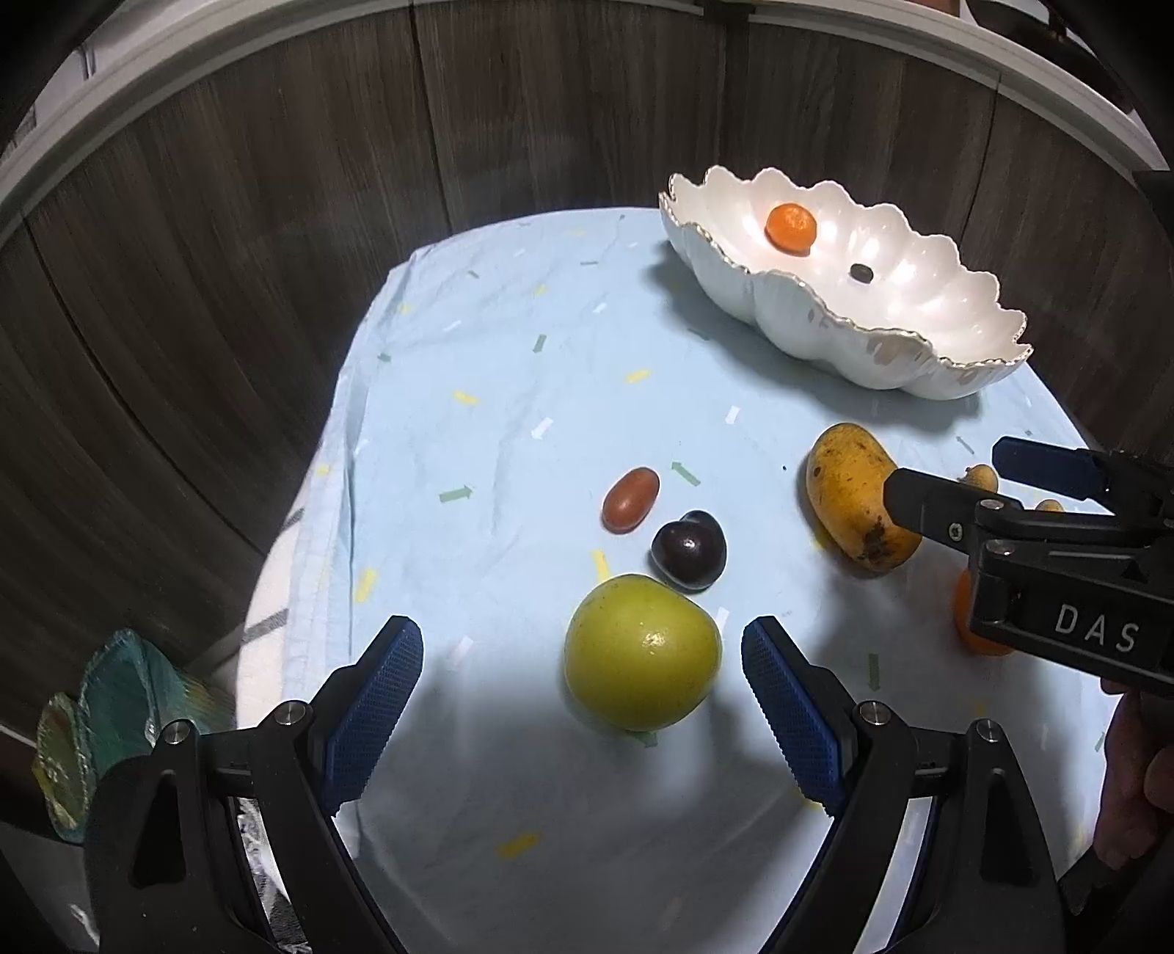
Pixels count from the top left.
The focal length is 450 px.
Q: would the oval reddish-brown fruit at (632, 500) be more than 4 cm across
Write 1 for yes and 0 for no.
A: 0
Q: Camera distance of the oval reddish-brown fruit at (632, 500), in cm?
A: 17.6 cm from the camera.
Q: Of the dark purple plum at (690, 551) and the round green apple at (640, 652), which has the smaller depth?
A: The round green apple is closest.
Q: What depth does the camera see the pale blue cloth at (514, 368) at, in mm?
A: It's about 243 mm away.
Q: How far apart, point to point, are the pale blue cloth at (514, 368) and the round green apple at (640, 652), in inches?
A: Just about 7.1 in.
